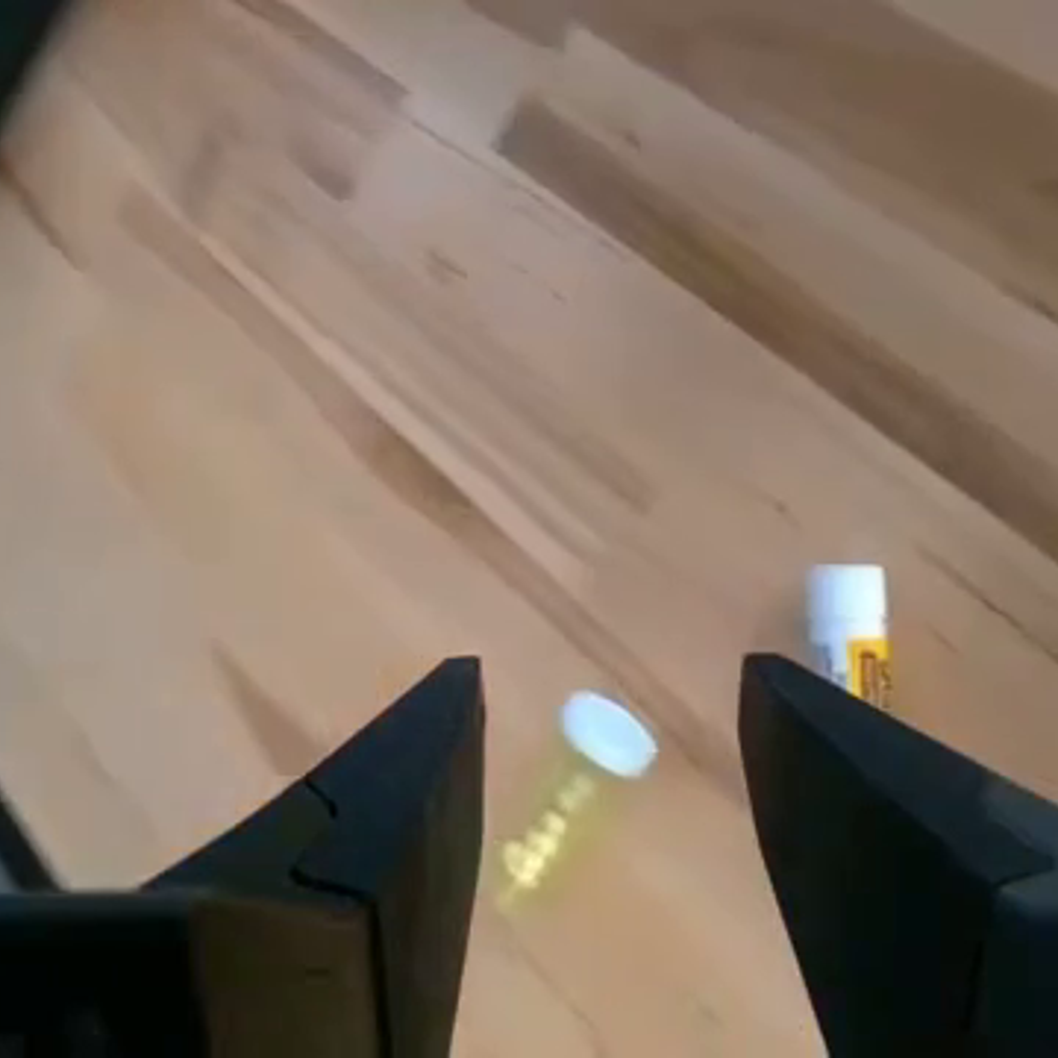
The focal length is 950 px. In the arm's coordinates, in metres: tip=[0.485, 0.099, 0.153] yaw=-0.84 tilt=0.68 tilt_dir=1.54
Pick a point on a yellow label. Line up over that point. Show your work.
Yellow label: pixel (865, 648)
Going straight down, the gripper lands at: (872, 653)
Gap right in the picture ≈ -0.001 m
Gap up in the picture ≈ 0.001 m
Picture right, in the arm's axes = (cos(yaw), sin(yaw)) = (cos(-0.84), sin(-0.84)) = (0.667, -0.745)
Picture up, in the arm's axes = (-sin(yaw), cos(yaw)) = (0.745, 0.667)
Move = gap right × picture right + gap up × picture up = -0.001 × (0.667, -0.745) + 0.001 × (0.745, 0.667) = (0.000, 0.001) m
Goal = tip + move = (0.485, 0.099) + (0.000, 0.001) = (0.485, 0.100) m
Distance to move = √(0.000² + 0.001²) = 0.001 m
Already lined up (within 0.02 m)? 0.001 < 0.02, so yes
